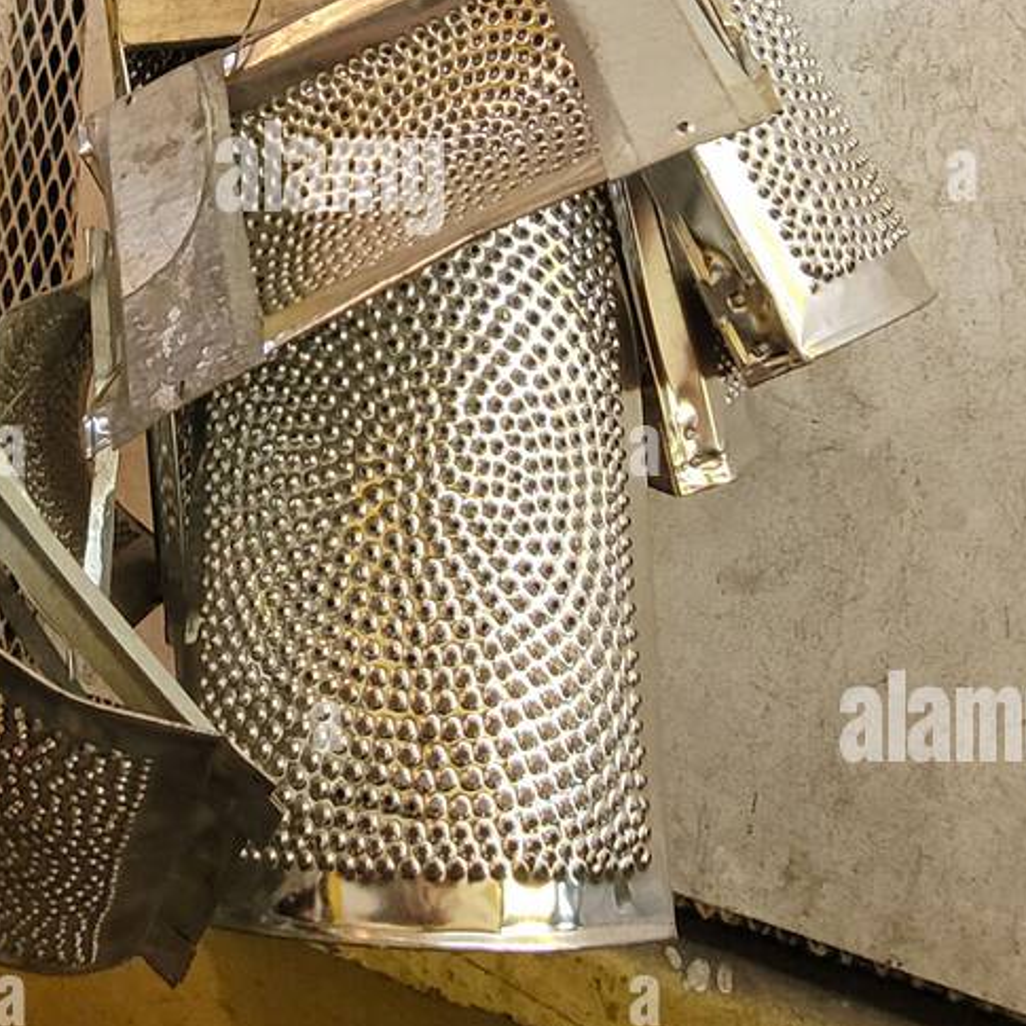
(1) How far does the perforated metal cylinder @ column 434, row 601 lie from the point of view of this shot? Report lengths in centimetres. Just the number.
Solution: 56.4
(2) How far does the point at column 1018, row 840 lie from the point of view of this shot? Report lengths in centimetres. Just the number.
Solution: 71.7
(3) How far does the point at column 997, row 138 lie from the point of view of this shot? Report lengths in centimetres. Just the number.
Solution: 69.8
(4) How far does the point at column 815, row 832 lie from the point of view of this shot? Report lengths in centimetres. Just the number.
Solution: 76.0
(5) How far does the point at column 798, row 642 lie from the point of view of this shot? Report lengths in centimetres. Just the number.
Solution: 75.5
